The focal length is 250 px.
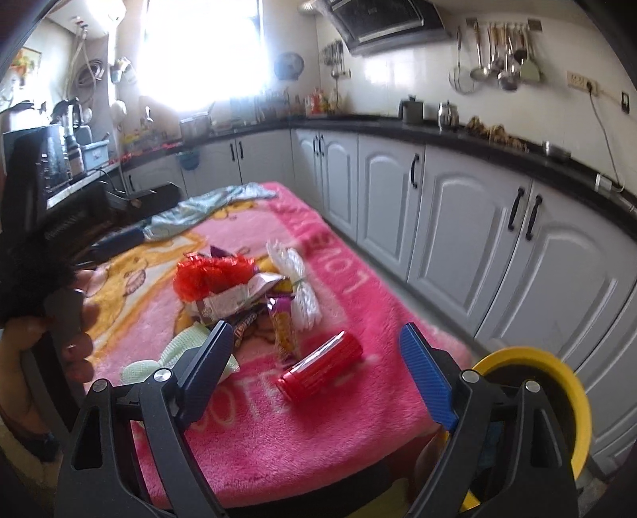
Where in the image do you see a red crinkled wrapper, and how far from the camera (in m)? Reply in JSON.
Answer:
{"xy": [211, 275], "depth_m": 0.292}

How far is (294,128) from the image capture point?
1.578 m

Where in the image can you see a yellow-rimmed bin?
(557, 383)

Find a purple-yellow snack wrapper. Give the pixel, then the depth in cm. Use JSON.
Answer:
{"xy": [285, 327], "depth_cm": 24.6}

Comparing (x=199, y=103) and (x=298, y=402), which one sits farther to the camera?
(x=199, y=103)

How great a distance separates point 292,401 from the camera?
0.206m

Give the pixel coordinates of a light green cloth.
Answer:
(179,351)

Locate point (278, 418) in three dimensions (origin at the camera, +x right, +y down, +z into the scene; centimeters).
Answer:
(-3.6, 14.5, 19.2)

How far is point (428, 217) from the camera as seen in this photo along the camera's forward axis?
810 millimetres

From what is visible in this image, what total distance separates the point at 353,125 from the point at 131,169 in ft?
4.772

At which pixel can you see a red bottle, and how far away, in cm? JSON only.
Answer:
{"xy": [323, 369], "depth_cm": 21.3}

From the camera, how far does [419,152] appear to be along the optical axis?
29.08 inches

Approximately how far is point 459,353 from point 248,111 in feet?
7.562

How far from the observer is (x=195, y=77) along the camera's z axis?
145.0 centimetres

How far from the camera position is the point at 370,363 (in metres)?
0.231

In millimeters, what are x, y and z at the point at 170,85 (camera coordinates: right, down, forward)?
(-1237, -1490, 1372)

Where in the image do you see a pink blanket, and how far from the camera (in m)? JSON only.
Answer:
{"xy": [358, 319], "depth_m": 0.292}

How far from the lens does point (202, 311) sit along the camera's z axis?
267 millimetres

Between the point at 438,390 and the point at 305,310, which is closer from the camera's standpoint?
the point at 438,390

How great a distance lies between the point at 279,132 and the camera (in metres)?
1.614

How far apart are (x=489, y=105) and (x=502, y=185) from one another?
27.81 inches

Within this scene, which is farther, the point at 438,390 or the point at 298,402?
the point at 298,402

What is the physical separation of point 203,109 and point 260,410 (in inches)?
88.54
